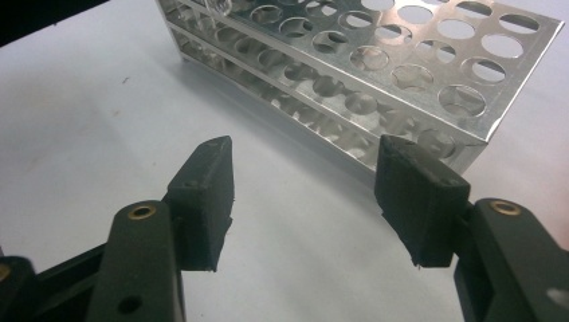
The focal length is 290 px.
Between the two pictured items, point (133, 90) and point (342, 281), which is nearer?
point (342, 281)

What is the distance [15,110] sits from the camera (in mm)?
248

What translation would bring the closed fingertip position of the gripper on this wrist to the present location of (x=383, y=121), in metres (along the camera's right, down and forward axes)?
(0.045, -0.028, 0.045)

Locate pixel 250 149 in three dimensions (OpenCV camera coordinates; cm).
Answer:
(-2.4, -0.8, 20.9)

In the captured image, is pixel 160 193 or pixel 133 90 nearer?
pixel 160 193

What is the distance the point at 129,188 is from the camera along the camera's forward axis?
0.648 ft

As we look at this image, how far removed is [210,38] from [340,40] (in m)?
0.108

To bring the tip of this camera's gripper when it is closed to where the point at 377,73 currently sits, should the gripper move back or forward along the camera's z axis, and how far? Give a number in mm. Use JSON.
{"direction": "forward", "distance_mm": 25}

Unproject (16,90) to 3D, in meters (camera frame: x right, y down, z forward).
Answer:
(-0.242, -0.064, 0.262)

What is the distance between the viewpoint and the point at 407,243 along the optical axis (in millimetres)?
87

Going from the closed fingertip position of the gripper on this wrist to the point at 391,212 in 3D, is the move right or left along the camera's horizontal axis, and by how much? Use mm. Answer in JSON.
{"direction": "right", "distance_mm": 27}

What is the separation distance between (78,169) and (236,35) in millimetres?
149

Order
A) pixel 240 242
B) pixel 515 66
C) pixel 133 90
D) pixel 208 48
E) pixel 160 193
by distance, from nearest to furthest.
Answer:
pixel 515 66 < pixel 240 242 < pixel 160 193 < pixel 208 48 < pixel 133 90

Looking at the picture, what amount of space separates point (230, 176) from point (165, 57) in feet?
0.737

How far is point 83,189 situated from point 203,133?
90 mm

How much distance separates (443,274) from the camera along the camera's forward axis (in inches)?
6.06

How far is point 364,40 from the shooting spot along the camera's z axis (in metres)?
0.150

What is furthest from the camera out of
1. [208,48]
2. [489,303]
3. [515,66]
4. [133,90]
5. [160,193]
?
[133,90]

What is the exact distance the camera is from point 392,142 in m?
0.098

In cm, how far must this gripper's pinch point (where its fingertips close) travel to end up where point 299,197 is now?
7.5

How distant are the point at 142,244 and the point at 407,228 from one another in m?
0.072

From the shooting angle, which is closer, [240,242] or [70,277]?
[70,277]

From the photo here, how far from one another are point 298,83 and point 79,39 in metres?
0.264

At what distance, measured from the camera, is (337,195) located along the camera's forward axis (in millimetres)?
185

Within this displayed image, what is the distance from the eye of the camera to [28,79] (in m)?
0.269

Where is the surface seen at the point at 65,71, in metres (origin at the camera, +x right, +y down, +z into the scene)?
(-0.206, -0.084, 0.273)

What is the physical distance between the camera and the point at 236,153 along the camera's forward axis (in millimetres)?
208
